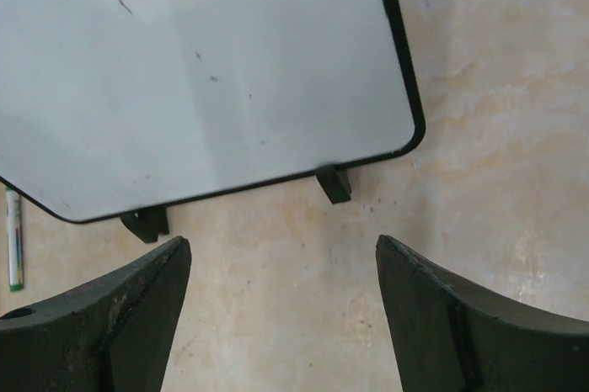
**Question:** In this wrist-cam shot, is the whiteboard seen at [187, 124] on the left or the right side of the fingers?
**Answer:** Easy: left.

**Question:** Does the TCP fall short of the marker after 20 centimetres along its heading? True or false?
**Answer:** False.

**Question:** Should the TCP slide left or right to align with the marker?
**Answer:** It's left for the marker.

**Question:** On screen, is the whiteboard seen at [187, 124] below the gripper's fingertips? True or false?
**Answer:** False.

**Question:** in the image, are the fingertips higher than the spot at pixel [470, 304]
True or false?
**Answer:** True.

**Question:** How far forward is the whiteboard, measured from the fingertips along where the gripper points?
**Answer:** About 8.2 centimetres, forward only.

